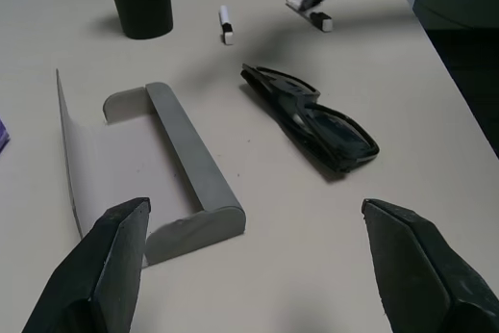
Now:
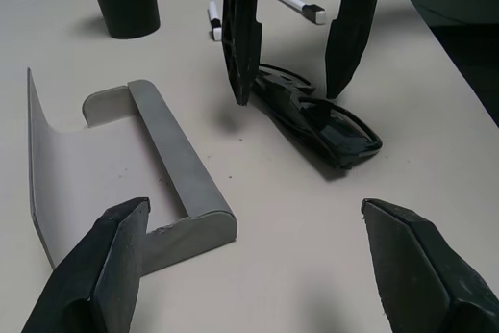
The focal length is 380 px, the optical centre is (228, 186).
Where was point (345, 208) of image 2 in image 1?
[345, 209]
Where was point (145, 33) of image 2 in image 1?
[159, 34]
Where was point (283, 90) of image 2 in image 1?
[289, 96]
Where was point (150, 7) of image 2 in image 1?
[165, 9]
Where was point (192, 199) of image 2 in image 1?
[207, 195]
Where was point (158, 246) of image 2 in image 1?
[176, 236]
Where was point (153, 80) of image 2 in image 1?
[169, 83]
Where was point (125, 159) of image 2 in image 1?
[143, 155]
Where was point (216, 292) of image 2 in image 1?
[227, 277]
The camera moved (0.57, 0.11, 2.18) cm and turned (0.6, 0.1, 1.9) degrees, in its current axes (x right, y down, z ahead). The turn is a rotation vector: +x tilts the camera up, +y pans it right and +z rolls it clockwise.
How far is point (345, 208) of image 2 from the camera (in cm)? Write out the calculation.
Same point in image 1: (345, 209)
Lens distortion: small
Corrected for the turn = (345, 209) rotated by (-0.6, -0.1, -1.9) degrees = (345, 209)
Disparity in y = 209 - 208 = 1 px, too small to triangulate
Estimated depth ≈ 19.9 cm
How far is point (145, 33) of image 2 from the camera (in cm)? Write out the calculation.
Same point in image 1: (159, 34)
Lens distortion: small
Corrected for the turn = (159, 34) rotated by (-0.6, -0.1, -1.9) degrees = (154, 41)
Disparity in x = 154 - 145 = 9 px, too small to triangulate
Estimated depth ≈ 42.5 cm
